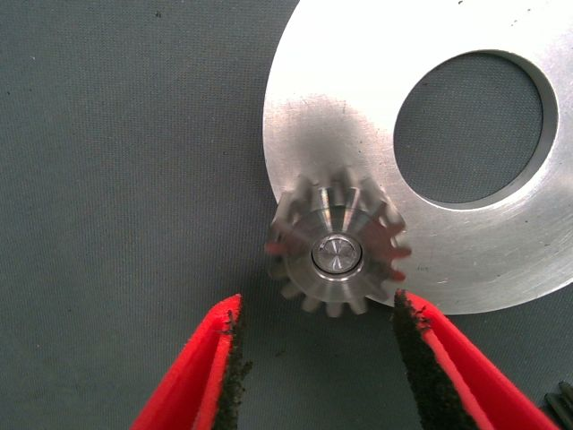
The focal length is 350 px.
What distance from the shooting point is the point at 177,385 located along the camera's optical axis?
0.07 metres

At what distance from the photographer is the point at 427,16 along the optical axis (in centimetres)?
10.0

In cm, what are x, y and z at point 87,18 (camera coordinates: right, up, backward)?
(-6.7, 6.8, -11.3)

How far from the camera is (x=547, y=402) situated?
154 mm

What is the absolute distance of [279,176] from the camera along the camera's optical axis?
0.12 m

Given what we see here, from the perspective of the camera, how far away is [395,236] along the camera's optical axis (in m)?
0.10

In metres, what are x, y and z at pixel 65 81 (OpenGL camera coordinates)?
(-0.079, 0.050, -0.121)

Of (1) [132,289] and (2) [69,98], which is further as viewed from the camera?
(1) [132,289]

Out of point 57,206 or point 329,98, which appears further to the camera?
point 57,206

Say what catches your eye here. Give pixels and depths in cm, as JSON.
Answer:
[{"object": "carrier pin", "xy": [337, 254], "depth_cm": 10.0}]

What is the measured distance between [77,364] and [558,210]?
0.710 feet

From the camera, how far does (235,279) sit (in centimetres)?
14.5

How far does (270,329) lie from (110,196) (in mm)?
86

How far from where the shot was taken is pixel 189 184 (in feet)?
0.43

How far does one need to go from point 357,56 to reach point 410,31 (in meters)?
0.02

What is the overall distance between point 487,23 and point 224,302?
0.11 metres

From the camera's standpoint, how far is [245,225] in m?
0.14

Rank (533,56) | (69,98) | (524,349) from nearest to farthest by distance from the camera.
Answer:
(533,56)
(69,98)
(524,349)
